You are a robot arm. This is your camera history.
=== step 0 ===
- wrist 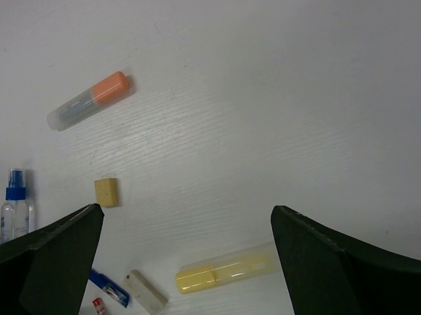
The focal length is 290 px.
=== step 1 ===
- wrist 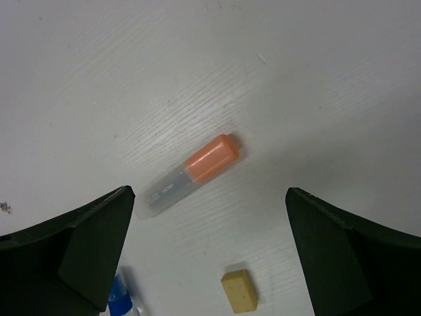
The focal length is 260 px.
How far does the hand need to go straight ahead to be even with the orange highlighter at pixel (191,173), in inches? Roughly 1.9 inches ahead of the tips.
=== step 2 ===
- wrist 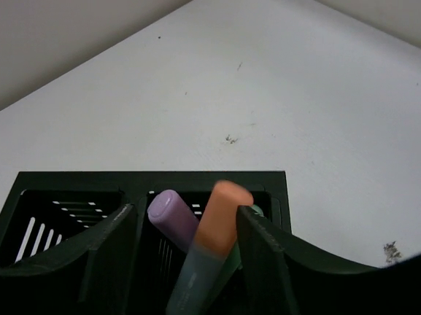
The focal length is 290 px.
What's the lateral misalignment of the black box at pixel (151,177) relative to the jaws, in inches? That's 0.9 inches to the left.
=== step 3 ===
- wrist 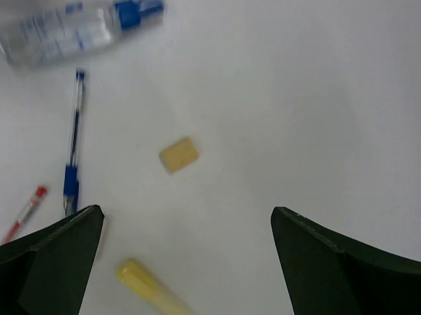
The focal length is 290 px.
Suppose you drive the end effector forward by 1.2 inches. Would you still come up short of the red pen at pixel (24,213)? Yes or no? yes
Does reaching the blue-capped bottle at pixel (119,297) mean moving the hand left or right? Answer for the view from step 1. For the blue-capped bottle at pixel (119,297), it's left.
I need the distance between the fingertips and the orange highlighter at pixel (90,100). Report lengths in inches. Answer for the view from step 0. Something like 9.4 inches.
